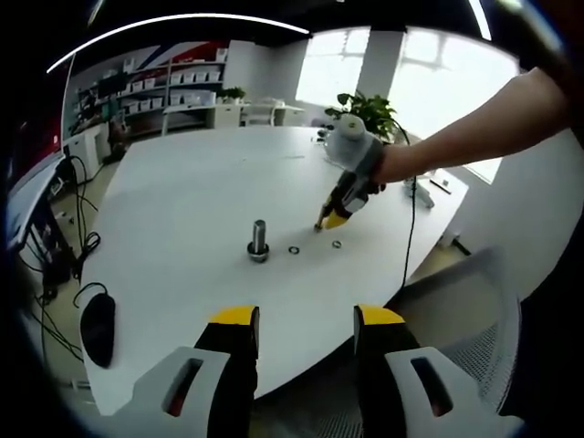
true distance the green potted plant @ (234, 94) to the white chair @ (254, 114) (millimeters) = 559
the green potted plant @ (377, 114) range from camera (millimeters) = 875
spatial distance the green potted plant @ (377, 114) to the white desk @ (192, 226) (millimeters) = 1010
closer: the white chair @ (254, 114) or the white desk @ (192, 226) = white desk
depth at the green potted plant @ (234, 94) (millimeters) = 2653
